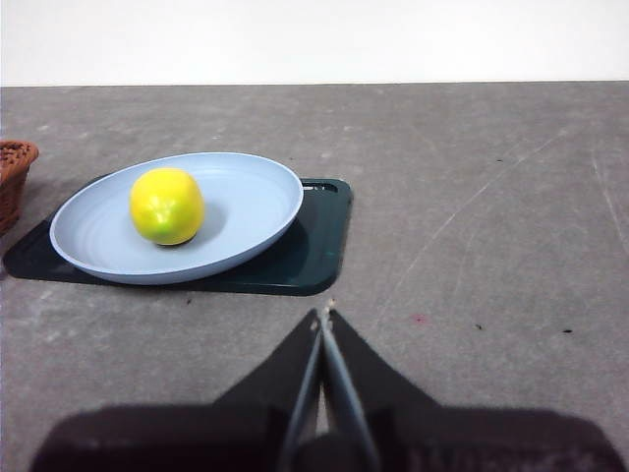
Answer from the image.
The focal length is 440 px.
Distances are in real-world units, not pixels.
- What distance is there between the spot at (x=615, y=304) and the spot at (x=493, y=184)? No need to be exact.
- 17 centimetres.
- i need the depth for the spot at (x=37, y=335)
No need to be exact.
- 30 centimetres.
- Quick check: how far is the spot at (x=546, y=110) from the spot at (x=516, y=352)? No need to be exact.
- 44 centimetres.
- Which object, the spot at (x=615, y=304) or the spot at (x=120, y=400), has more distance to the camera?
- The spot at (x=615, y=304).
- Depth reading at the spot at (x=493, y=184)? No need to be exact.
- 43 centimetres.
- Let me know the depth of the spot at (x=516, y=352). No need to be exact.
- 27 centimetres.
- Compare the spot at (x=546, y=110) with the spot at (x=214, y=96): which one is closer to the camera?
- The spot at (x=546, y=110).
